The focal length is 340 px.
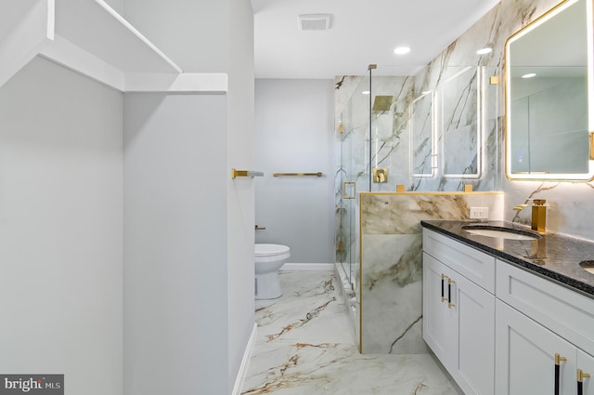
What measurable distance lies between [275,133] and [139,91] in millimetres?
2701

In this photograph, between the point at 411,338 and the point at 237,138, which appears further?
the point at 411,338

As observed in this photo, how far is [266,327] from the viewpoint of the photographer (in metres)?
2.60

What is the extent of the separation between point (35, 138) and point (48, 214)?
9.6 inches

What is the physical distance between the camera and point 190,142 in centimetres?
153

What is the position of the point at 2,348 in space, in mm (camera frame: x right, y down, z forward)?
(-814, 415, 929)

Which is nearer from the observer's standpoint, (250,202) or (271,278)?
(250,202)

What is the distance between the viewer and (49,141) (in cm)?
109

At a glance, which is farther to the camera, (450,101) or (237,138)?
(450,101)

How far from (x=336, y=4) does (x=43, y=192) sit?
2.17m

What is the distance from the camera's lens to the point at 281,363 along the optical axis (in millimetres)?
2104

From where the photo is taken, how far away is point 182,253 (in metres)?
1.54

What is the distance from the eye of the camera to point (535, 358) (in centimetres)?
115

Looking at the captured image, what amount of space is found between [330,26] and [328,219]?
2.21 meters

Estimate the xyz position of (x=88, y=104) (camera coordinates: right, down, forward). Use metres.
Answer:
(-0.80, -0.36, 1.29)

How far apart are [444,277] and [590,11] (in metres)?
1.43

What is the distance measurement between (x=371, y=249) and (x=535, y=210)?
0.93m

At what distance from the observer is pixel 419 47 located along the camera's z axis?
10.2 ft

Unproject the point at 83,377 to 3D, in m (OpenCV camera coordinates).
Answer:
(-0.80, 0.67, 1.26)

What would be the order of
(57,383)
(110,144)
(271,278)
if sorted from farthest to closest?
(271,278)
(110,144)
(57,383)

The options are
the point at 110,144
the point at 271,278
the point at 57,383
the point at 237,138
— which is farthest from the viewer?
the point at 271,278

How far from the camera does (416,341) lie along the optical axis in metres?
2.21

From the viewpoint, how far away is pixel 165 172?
60.4 inches
